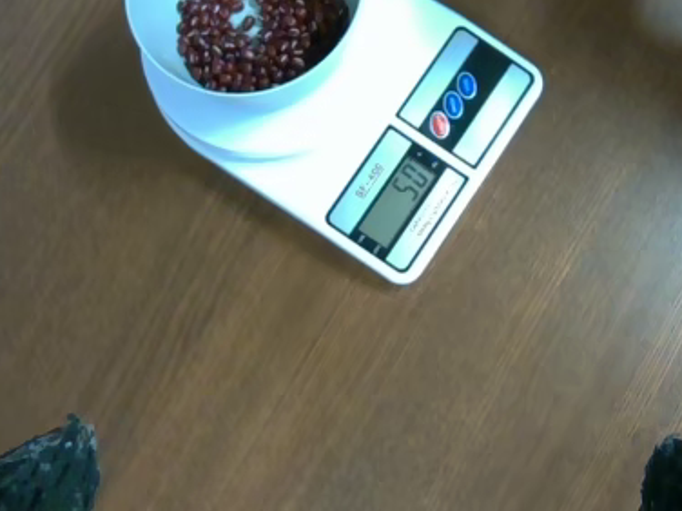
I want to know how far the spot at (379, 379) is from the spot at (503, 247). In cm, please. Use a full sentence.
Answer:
The vector from the spot at (379, 379) to the spot at (503, 247) has a length of 10.6 cm.
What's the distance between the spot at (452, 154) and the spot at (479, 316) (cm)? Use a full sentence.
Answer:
The estimated distance from the spot at (479, 316) to the spot at (452, 154) is 9.5 cm.
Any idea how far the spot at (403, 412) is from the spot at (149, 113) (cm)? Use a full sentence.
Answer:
A string stretched from the spot at (403, 412) to the spot at (149, 113) would measure 24.4 cm.
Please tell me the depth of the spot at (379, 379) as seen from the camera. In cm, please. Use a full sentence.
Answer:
The camera is separated from the spot at (379, 379) by 33.9 cm.
